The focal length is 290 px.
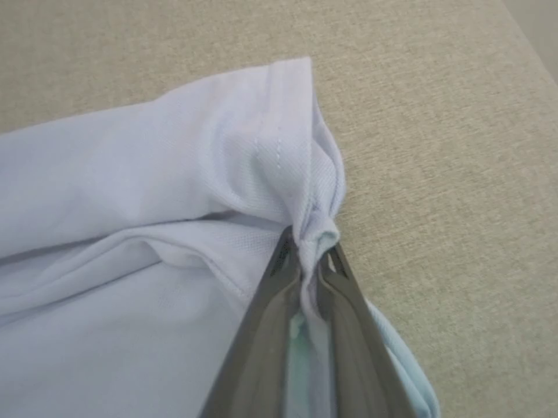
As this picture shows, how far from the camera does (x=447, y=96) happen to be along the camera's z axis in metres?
0.14

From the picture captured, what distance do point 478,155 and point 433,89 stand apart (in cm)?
4.0

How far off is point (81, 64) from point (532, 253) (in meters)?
0.23

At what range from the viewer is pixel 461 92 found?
138 mm

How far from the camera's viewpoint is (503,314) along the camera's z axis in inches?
4.47

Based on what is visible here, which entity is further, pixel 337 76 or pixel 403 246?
pixel 337 76

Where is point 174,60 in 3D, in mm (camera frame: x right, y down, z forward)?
(-51, -73, 142)

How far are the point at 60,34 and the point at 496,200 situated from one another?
0.23m

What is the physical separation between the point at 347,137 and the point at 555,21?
15.2 centimetres

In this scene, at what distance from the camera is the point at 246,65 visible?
0.14 metres

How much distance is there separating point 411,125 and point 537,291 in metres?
0.09

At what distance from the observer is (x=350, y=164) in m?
0.13

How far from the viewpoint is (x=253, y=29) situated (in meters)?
0.15

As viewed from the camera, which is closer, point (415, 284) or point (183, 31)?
point (415, 284)

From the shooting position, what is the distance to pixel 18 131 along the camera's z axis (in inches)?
5.19

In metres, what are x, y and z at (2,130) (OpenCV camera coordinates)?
(-0.128, -0.036, 0.135)

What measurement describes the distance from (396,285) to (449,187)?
51 mm

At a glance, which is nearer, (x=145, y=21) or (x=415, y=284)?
(x=415, y=284)

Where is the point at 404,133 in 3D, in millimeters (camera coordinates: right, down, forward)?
(60, -36, 133)

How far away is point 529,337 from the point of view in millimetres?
111

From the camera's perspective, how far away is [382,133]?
0.439 feet
